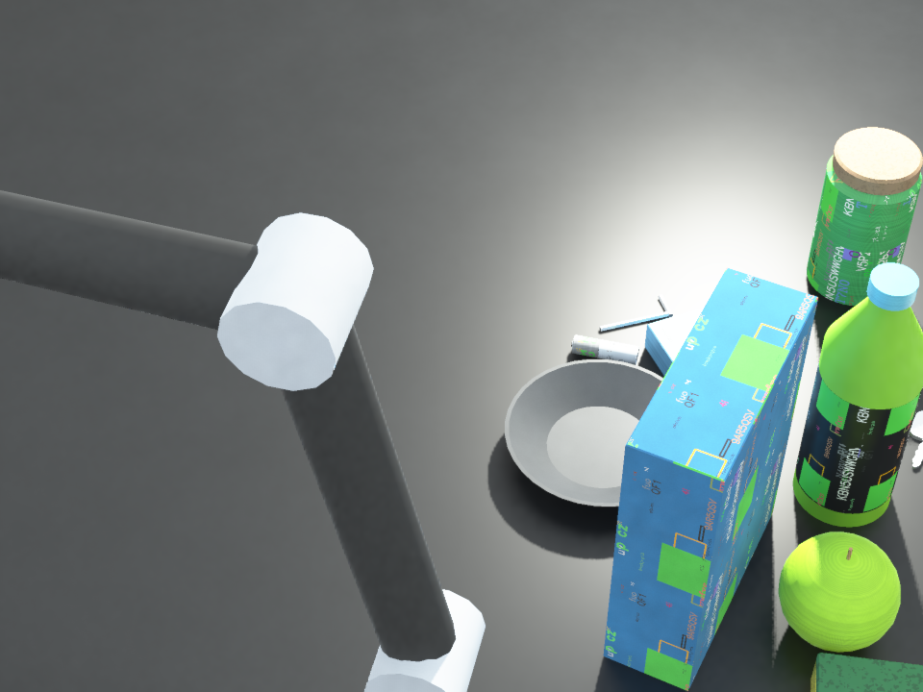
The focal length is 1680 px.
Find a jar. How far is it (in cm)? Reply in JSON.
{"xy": [863, 211], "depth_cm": 125.1}
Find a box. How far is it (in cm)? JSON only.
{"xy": [705, 475], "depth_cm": 93.4}
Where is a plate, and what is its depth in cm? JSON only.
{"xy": [579, 427], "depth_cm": 123.6}
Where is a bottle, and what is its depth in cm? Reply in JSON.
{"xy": [862, 404], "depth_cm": 108.6}
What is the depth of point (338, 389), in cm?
77.3
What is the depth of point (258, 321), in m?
0.731
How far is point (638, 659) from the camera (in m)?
1.086
